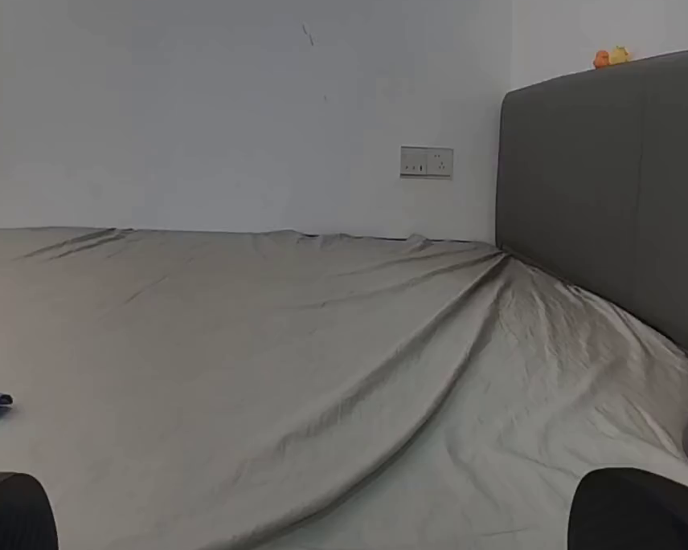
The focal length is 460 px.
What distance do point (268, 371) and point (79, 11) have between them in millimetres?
1422

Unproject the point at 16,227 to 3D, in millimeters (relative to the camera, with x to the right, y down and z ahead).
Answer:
(-1192, -166, 1375)

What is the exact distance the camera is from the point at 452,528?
1.072 ft

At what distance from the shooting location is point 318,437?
0.446 metres

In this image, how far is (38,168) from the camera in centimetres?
132.7

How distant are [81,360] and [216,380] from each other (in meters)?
0.204

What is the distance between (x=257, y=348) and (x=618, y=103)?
81.2cm

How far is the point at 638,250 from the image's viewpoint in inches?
29.08

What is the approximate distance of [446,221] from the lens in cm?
149.0

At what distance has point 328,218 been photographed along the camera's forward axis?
4.801 feet

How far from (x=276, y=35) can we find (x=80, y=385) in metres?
1.202

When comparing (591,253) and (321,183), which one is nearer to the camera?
(591,253)

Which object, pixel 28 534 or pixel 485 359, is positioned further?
pixel 485 359

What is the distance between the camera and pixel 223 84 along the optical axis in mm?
1319

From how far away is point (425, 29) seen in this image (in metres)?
1.315

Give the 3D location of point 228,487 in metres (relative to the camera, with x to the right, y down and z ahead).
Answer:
(-0.098, 0.187, 0.364)

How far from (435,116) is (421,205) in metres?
0.297

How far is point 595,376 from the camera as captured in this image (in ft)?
1.883

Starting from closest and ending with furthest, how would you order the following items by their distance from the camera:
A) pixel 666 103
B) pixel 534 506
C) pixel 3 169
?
pixel 534 506 → pixel 666 103 → pixel 3 169

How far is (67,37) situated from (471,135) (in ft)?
4.624

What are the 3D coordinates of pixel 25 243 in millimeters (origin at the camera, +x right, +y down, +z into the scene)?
(-961, -89, 1155)

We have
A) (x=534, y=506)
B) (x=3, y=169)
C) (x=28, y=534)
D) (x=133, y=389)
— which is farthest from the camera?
(x=3, y=169)
